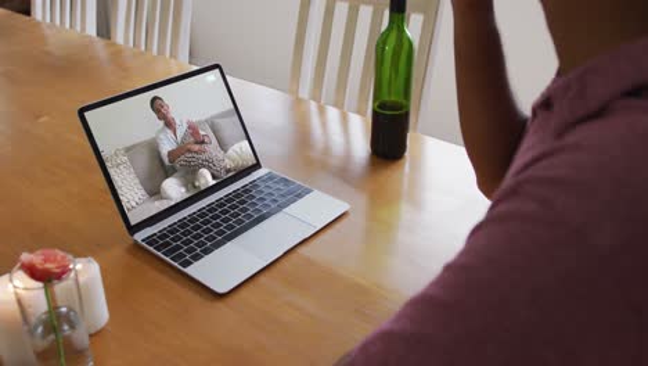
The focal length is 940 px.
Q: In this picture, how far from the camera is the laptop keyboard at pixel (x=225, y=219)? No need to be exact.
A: about 144 centimeters
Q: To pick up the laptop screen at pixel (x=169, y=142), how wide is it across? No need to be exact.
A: about 22 centimeters
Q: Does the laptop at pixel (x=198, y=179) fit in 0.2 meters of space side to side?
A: no
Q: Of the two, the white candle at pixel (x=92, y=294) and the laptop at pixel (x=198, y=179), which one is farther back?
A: the laptop
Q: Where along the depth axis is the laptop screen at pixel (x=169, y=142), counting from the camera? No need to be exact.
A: about 143 centimeters
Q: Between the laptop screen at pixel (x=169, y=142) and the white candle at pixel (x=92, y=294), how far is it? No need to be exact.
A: about 30 centimeters
